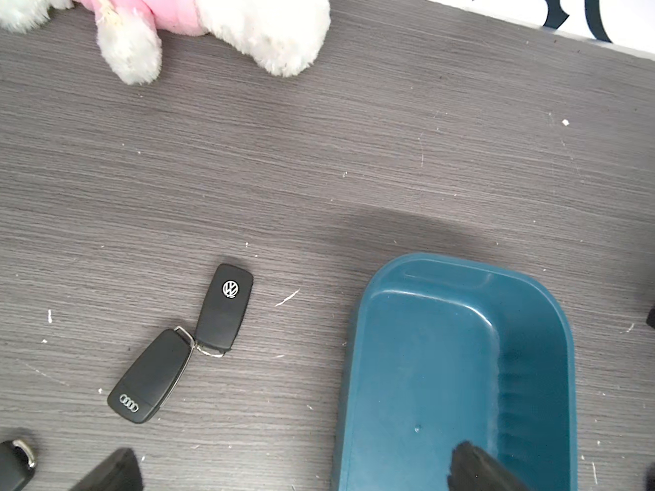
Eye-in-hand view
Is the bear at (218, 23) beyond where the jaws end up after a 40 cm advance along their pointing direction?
No.
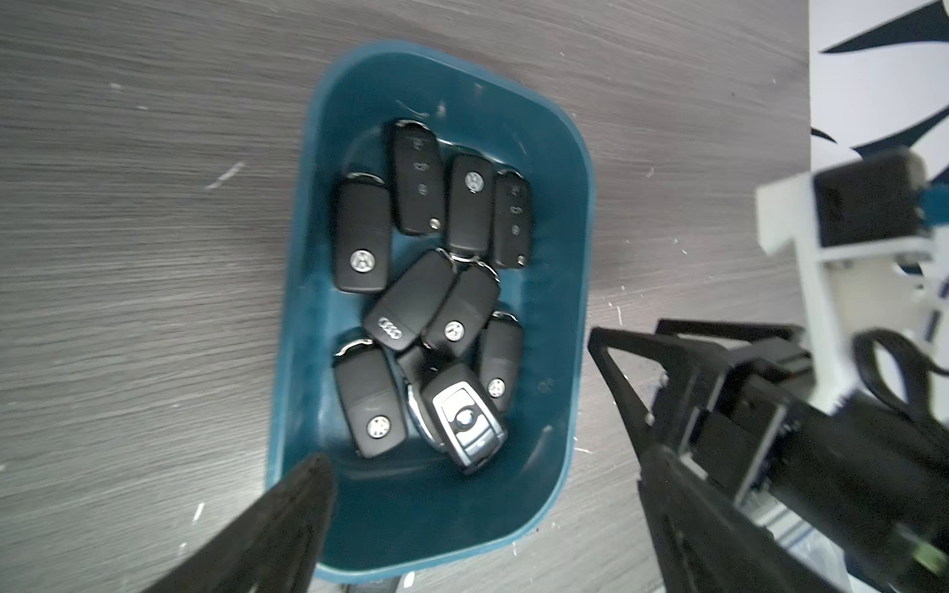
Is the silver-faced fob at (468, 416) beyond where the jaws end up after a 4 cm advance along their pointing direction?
Yes.
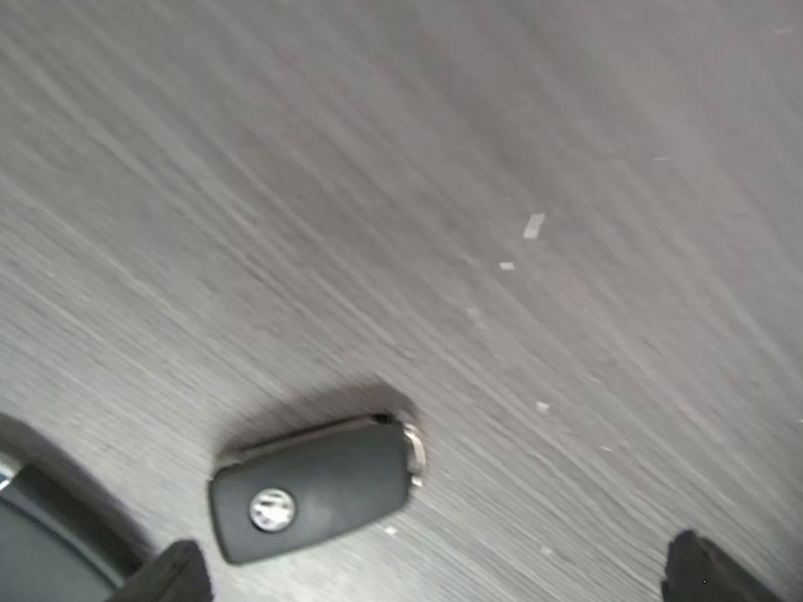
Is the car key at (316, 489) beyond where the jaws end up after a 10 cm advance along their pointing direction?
No.
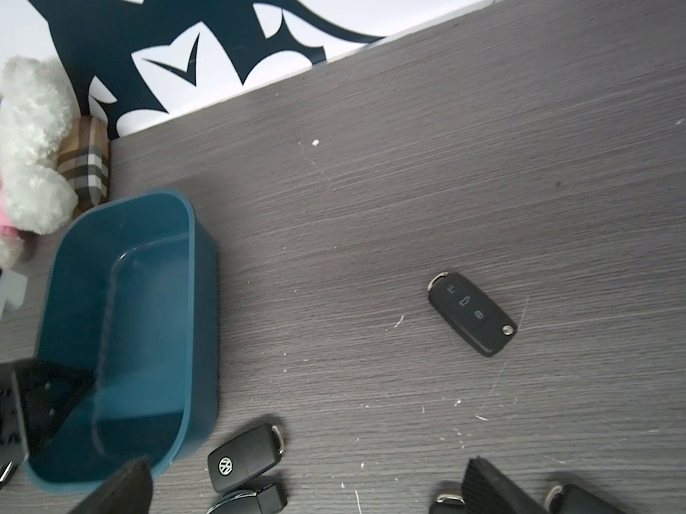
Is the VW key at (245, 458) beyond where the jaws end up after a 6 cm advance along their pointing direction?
Yes.
